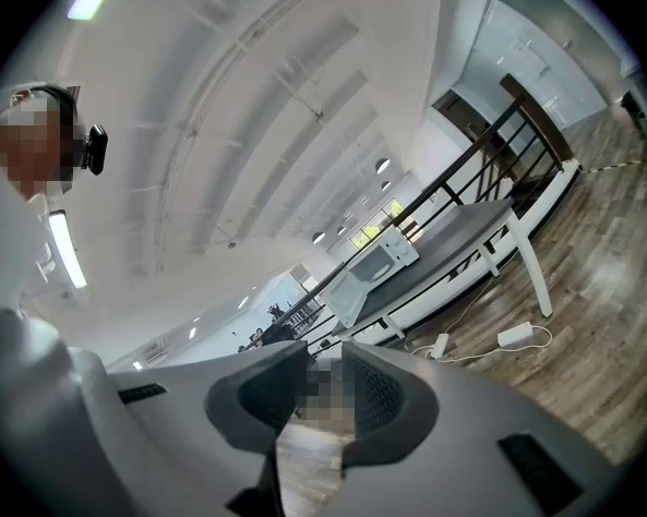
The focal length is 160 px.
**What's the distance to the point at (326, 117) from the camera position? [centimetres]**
Around 308 cm.

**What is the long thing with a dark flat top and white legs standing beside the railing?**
A table or bench

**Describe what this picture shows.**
A tilted wide-angle view past a gripper's dark jaws shows a bright indoor space with a wood-look floor, a white microwave on a dark-topped table by a black railing, and a person with a blurred face at the left edge.

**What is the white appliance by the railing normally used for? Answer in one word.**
Heating

